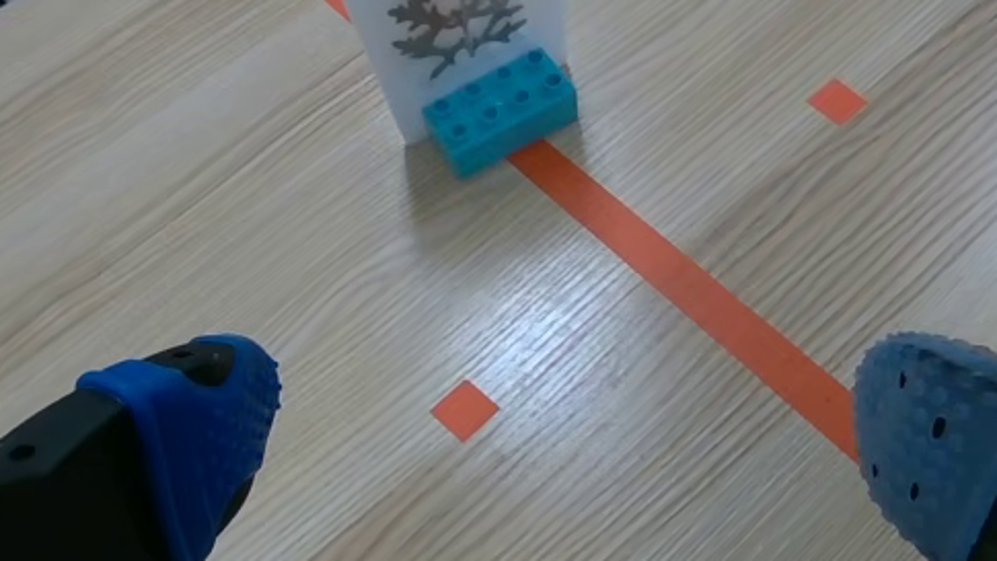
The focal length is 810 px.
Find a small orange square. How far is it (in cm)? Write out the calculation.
Location: (465, 407)
Opposite edges: (447, 428), (481, 393)
Size in the image = √((481 - 447)² + (428 - 393)²) = 49 px
True size ≈ 2.0 cm
Depth = focal length × true size / size in the image = 810 × 2.0 / 49 = 33.1 cm
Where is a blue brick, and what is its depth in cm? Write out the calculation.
Location: (506, 109)
Opposite edges: (438, 145), (568, 78)
Size in the image = √((568 - 438)² + (145 - 78)²) = 146 px
True size ≈ 6.5 cm
Depth = focal length × true size / size in the image = 810 × 6.5 / 146 = 36.1 cm
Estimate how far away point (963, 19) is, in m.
0.37
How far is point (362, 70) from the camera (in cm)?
40.8
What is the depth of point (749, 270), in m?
0.33
